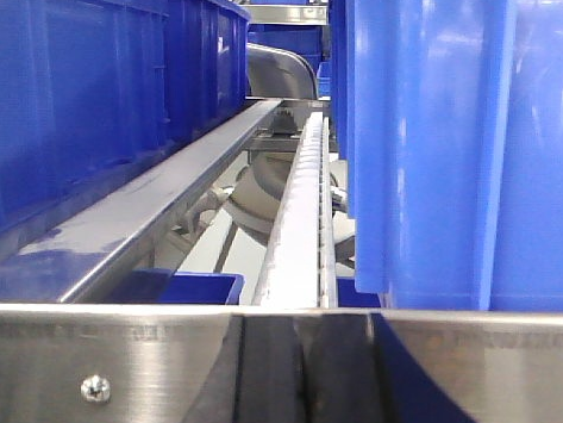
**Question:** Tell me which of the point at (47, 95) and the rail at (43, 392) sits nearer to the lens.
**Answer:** The rail at (43, 392)

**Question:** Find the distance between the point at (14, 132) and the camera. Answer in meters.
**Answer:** 0.329 m

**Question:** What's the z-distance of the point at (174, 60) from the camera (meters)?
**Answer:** 0.628 m

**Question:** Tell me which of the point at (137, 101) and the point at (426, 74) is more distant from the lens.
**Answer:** The point at (137, 101)

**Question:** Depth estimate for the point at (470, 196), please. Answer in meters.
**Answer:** 0.195 m

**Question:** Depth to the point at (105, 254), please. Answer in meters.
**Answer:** 0.284 m

